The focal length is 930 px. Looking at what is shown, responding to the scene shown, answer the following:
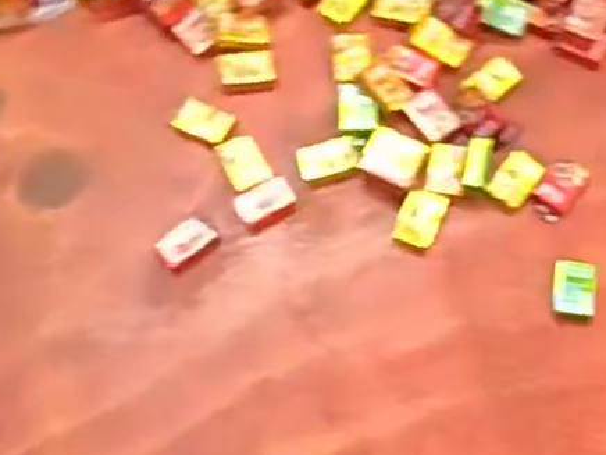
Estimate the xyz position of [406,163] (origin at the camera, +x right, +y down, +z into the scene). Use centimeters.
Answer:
(4.8, -3.0, 43.2)

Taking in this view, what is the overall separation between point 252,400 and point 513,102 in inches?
7.35

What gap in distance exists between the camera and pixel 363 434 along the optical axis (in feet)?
1.30

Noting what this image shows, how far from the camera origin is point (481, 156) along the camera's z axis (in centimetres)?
42.7

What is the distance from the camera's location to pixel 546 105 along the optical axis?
443mm

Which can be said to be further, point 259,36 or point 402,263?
point 259,36

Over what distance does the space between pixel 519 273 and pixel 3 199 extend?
244mm

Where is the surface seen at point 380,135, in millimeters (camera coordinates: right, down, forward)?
(36, -43, 437)

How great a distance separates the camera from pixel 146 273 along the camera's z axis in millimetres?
429

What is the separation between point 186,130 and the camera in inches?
17.72

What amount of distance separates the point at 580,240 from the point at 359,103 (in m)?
0.12

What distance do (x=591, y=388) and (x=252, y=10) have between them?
24.1 centimetres

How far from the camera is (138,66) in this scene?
18.38 inches

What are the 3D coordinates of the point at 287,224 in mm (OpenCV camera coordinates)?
(-7, -1, 431)

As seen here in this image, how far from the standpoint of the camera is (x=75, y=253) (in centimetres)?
43.7

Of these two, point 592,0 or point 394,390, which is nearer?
point 394,390

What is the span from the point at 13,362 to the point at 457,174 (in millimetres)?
218

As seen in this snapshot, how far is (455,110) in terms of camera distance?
17.44 inches

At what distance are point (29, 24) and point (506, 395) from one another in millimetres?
294

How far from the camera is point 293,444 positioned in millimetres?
399
